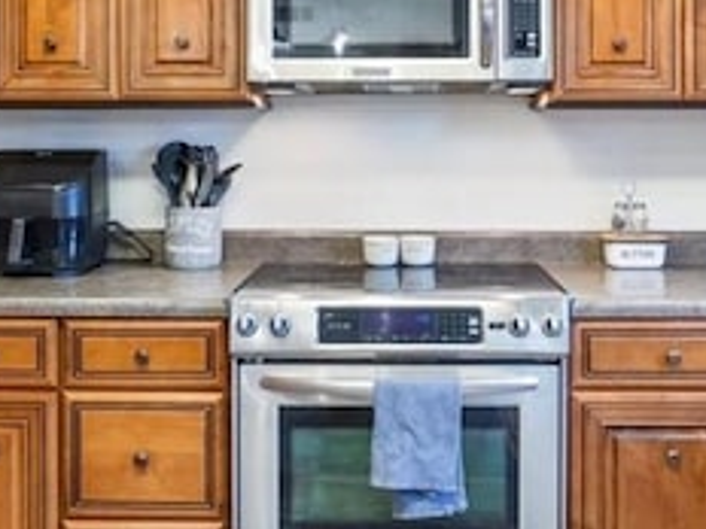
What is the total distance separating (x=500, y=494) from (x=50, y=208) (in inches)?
55.1

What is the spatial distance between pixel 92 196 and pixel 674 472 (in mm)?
1722

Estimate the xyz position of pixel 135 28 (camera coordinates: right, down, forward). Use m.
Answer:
(-0.59, -0.65, 2.74)

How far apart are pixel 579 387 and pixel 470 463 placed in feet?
1.05

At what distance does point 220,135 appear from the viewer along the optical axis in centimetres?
310

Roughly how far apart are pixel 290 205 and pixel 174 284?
555 mm

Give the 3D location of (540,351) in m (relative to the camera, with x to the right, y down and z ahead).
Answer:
(0.45, 0.20, 2.42)

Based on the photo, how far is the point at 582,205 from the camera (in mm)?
3064

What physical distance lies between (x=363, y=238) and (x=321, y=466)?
0.79 meters

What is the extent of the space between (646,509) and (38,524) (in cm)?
146

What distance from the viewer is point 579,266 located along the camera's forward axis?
302 cm

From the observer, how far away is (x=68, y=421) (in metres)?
2.51

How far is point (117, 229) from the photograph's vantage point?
311cm

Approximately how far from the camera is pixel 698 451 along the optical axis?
2461 mm

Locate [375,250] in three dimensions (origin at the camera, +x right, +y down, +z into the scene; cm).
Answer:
(7, -5, 295)

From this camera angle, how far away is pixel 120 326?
8.13ft

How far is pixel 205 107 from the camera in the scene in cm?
300

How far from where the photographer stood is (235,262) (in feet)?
10.1
